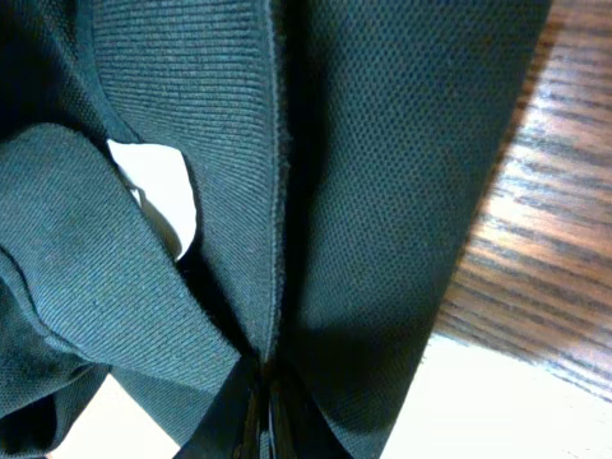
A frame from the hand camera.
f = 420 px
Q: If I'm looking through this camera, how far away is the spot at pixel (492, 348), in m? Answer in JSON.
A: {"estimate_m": 0.093}
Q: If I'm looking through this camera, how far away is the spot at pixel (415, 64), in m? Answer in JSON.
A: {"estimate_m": 0.065}
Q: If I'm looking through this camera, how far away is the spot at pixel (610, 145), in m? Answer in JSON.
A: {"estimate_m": 0.072}
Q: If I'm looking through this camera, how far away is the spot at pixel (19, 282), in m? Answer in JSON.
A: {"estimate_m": 0.113}
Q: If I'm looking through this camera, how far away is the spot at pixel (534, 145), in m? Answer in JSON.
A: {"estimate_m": 0.077}
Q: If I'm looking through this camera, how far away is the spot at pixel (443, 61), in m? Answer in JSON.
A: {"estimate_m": 0.065}
